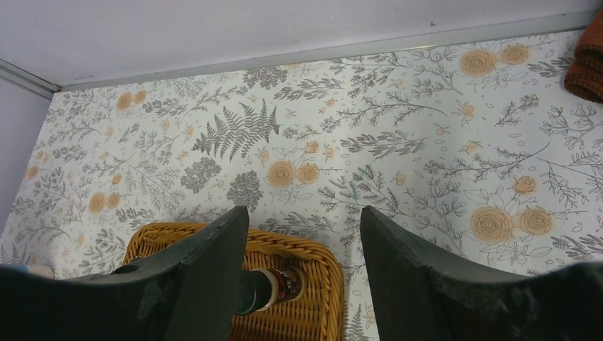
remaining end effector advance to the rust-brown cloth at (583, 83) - 19 cm
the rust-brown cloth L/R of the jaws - right
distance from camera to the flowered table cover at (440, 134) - 37 cm
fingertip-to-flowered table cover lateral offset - 17 cm to the right
